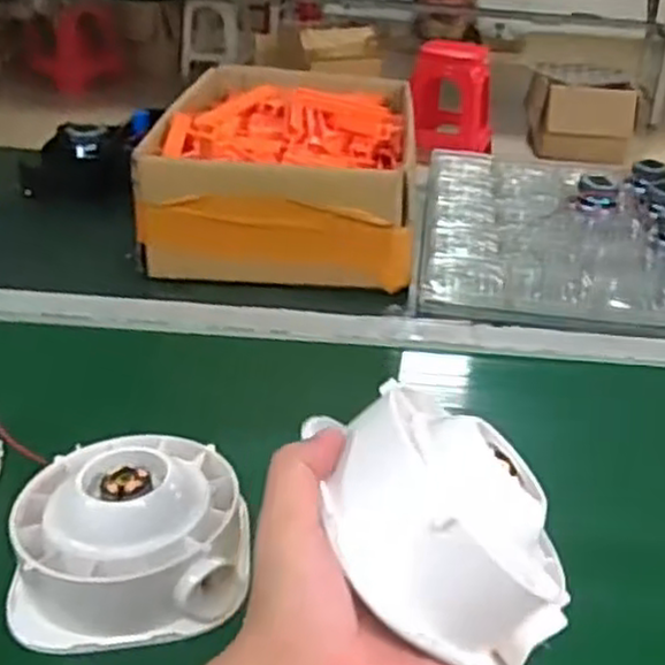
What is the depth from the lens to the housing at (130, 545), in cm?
50.5
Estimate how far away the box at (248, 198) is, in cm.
96.7
